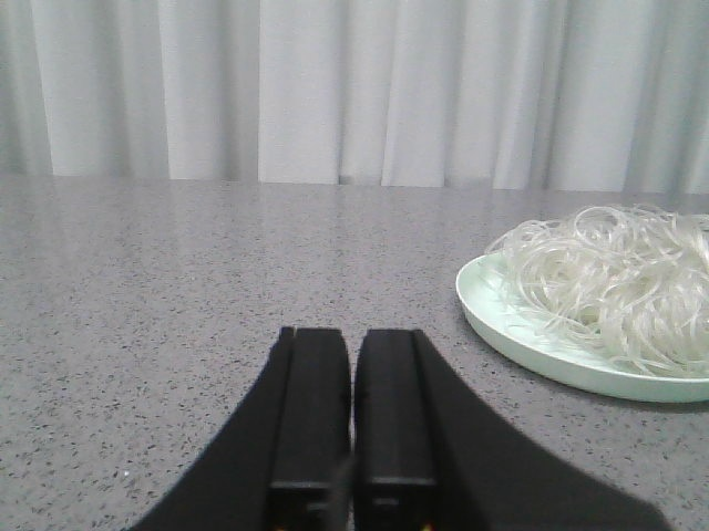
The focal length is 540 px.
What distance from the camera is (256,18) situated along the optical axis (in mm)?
667

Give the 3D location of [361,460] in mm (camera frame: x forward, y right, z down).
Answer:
(81, 1, 33)

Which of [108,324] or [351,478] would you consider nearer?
[351,478]

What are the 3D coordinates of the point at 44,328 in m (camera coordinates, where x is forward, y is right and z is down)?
(0.337, -0.191, 0.054)

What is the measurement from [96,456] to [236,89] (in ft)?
1.840

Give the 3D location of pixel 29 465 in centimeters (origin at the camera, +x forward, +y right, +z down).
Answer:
(22.4, -13.4, 9.2)

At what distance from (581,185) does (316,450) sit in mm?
721

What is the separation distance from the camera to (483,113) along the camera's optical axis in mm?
703

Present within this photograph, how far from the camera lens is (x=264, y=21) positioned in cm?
65.2

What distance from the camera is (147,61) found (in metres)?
0.686

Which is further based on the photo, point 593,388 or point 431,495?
point 593,388

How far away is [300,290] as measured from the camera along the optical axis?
395 millimetres

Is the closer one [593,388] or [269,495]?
[269,495]

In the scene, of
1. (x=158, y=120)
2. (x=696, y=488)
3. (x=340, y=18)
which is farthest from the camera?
(x=158, y=120)

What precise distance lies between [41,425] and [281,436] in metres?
0.221

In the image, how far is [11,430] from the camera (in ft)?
0.801

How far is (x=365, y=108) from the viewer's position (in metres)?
0.703

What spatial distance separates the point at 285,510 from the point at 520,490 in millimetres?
30

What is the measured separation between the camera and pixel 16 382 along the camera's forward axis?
11.05 inches

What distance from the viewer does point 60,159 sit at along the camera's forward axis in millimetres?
715

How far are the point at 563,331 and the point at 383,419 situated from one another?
0.258m

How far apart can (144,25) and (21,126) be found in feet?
0.714

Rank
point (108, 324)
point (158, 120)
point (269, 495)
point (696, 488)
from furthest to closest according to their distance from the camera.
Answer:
point (158, 120)
point (108, 324)
point (696, 488)
point (269, 495)
